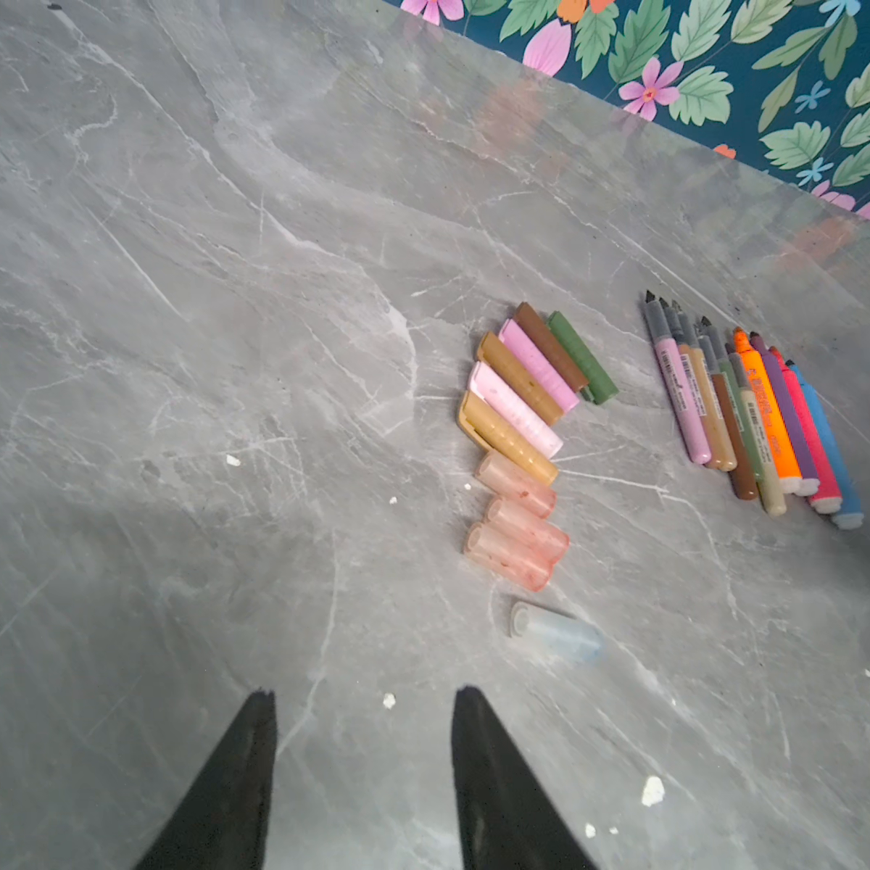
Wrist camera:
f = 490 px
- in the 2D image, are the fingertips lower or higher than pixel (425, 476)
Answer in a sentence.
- In the 2D image, the fingertips appear lower than pixel (425, 476).
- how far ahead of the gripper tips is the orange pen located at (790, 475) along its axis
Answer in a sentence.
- The remaining forward travel before the fingers are even with the orange pen is 0.195 meters.
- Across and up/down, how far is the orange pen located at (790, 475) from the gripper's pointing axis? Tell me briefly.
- Go 0.265 meters right and 0.065 meters down.
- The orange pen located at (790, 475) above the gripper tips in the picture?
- Yes.
